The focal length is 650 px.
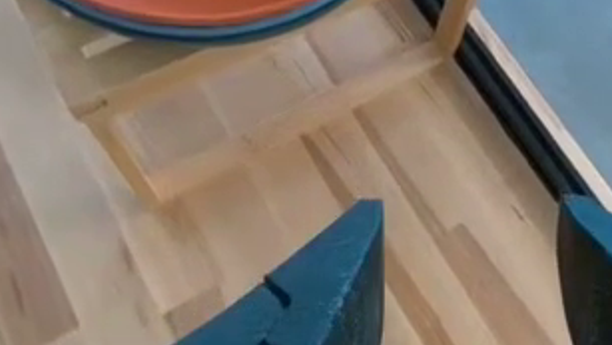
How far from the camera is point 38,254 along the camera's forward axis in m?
0.453

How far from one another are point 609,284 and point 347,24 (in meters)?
0.457

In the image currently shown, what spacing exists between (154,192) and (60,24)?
152 mm

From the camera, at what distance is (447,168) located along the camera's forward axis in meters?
0.475

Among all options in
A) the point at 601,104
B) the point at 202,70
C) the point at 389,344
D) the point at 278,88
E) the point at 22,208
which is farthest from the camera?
the point at 601,104

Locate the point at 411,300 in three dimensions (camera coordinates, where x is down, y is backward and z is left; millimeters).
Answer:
(86, -443, -73)

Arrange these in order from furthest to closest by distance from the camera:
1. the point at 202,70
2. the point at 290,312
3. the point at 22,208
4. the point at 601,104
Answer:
1. the point at 601,104
2. the point at 22,208
3. the point at 202,70
4. the point at 290,312

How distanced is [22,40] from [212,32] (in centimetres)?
29.0

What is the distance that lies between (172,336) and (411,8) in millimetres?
303

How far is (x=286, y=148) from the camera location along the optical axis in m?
0.479

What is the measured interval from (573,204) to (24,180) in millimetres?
436

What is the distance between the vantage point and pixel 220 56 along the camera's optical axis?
0.325 metres

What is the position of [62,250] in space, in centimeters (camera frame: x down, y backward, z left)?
(4.9, -45.4, 15.4)

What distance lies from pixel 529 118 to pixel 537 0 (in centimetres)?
122.1

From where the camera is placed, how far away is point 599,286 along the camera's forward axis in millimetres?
82

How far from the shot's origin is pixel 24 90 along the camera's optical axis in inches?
19.44

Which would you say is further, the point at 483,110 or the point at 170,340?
the point at 483,110

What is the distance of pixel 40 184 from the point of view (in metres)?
0.470

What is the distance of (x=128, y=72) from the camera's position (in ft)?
1.020

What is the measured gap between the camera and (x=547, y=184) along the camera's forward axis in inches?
18.40

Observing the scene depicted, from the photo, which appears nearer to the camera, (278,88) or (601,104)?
(278,88)

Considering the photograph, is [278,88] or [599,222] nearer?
[599,222]

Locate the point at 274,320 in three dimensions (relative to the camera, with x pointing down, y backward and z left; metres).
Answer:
(0.015, -0.068, 0.003)
